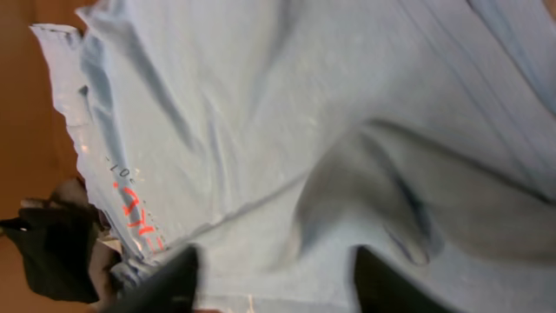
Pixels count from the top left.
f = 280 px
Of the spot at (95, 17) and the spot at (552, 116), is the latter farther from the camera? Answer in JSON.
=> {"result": false}
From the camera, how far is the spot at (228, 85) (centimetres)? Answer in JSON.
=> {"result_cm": 19.6}
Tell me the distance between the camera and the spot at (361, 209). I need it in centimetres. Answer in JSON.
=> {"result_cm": 15.3}
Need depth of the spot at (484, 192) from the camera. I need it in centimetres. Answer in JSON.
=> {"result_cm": 11.6}
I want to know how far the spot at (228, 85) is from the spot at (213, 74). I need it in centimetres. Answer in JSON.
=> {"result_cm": 1.7}
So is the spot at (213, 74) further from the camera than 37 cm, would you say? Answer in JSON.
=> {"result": false}
